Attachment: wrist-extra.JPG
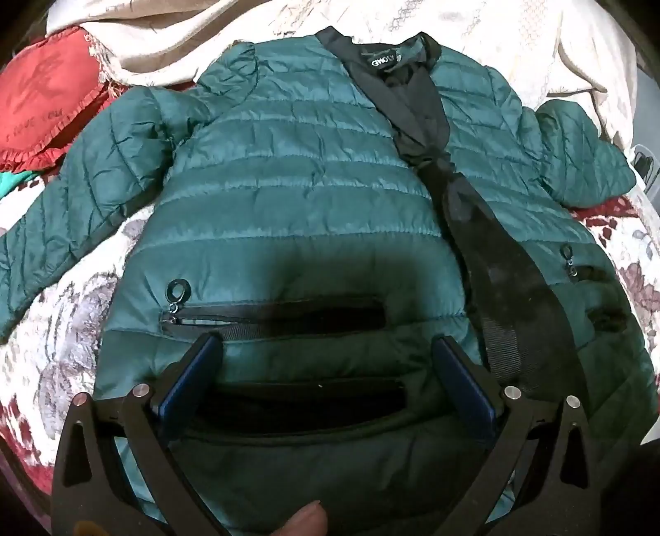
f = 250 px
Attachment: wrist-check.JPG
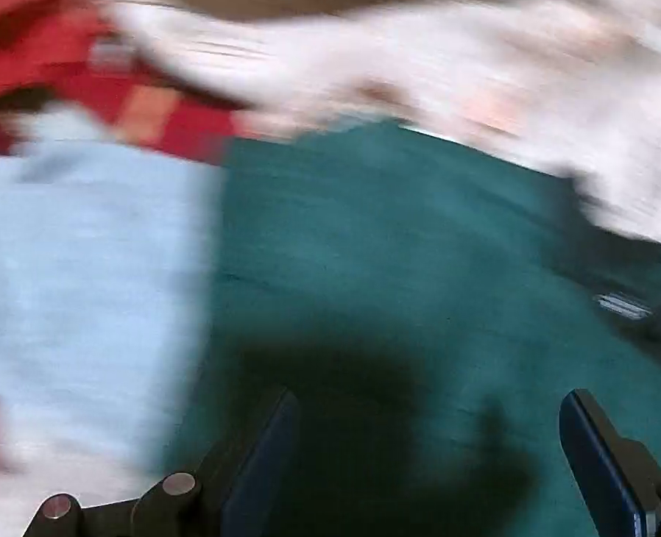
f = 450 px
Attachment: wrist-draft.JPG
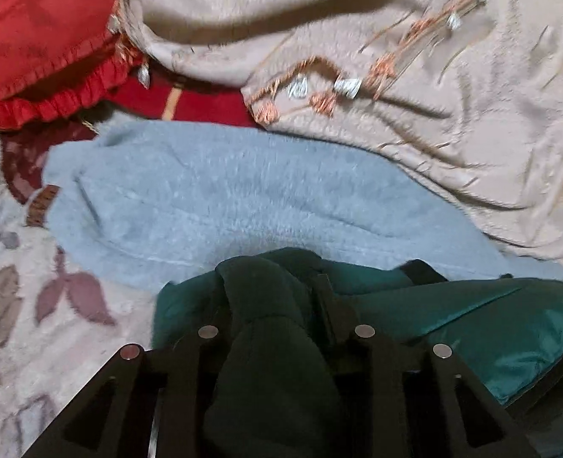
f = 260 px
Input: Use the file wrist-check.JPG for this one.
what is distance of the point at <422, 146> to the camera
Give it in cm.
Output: The image puts the point at <422, 146> at a depth of 24.1 centimeters.
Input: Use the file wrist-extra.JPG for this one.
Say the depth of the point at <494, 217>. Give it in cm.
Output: From where the picture was taken, the point at <494, 217> is about 16.0 centimeters away.
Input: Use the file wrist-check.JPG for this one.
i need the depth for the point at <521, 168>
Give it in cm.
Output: Along the camera's viewing axis, the point at <521, 168> is 24.4 centimeters out.
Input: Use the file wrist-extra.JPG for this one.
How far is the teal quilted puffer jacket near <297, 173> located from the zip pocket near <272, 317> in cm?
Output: The distance separating the teal quilted puffer jacket near <297, 173> and the zip pocket near <272, 317> is roughly 11.1 centimeters.
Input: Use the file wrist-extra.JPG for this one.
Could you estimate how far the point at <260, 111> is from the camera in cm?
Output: Judging by eye, the point at <260, 111> is 20.7 centimeters from the camera.
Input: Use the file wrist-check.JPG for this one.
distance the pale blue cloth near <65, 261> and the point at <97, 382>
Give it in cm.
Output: Measured point to point, the pale blue cloth near <65, 261> and the point at <97, 382> are 6.1 centimeters apart.
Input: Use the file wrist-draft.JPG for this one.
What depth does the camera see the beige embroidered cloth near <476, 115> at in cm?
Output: The beige embroidered cloth near <476, 115> appears at a camera distance of 24.3 centimeters.
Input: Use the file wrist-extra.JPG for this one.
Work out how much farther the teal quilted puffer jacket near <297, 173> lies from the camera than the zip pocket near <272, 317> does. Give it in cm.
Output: The additional distance from the camera to the teal quilted puffer jacket near <297, 173>, beyond the zip pocket near <272, 317>, is 6.5 centimeters.
